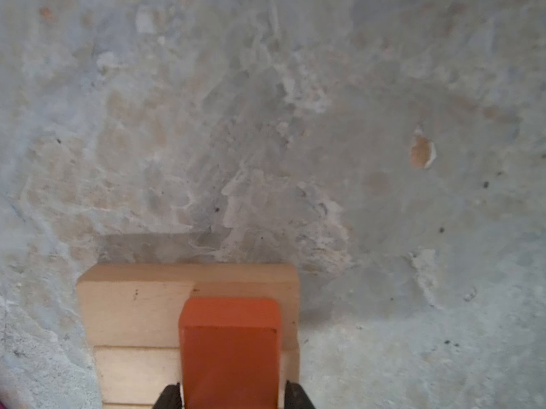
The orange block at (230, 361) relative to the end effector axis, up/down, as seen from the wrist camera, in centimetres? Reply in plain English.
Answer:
Offset is 2.1 cm up.
